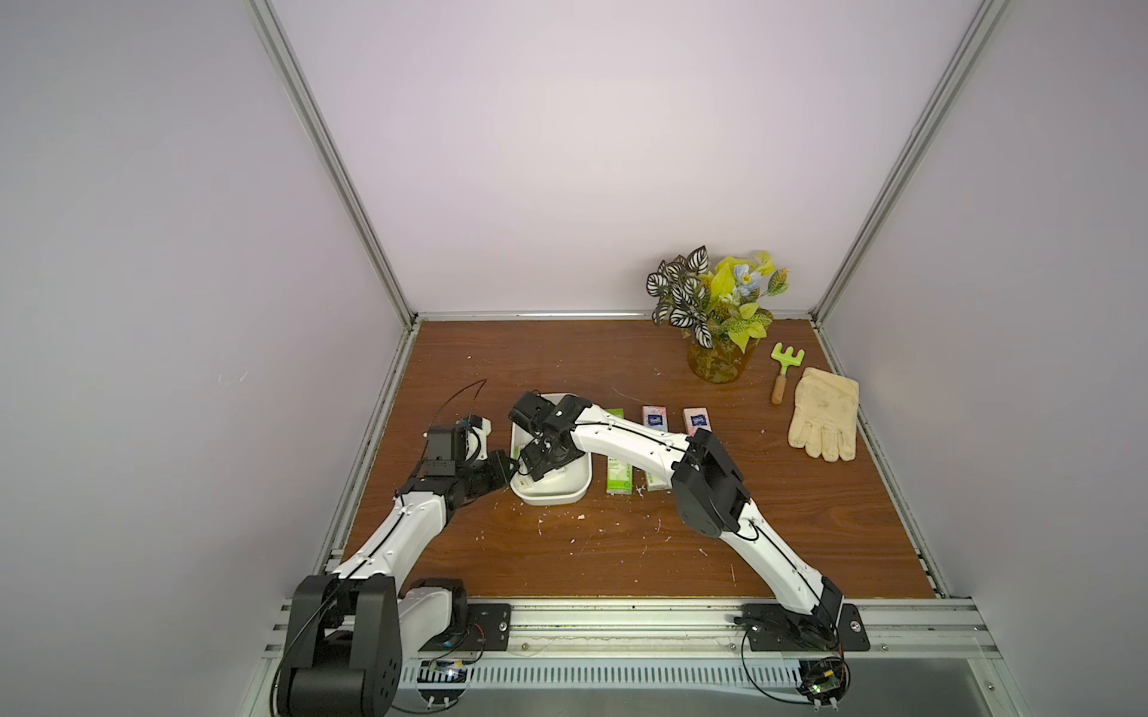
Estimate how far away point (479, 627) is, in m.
0.747
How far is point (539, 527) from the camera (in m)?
0.862
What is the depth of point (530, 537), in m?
0.856
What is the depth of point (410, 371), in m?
1.129
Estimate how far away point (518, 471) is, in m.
0.864
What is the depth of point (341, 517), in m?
0.933
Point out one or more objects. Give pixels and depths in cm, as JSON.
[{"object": "potted artificial plant", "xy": [721, 313], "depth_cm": 93.0}]
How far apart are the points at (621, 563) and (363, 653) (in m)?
0.508
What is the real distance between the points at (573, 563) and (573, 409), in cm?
33.6
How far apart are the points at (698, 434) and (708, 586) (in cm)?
37.4
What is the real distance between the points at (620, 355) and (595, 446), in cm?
50.8
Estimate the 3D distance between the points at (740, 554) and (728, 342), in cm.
44.3
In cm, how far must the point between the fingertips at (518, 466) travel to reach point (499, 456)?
10.6
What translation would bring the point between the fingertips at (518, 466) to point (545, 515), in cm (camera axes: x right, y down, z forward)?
5.4, 9.8, -0.6
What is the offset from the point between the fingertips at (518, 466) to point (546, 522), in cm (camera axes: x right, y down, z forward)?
5.9, 11.0, -1.4
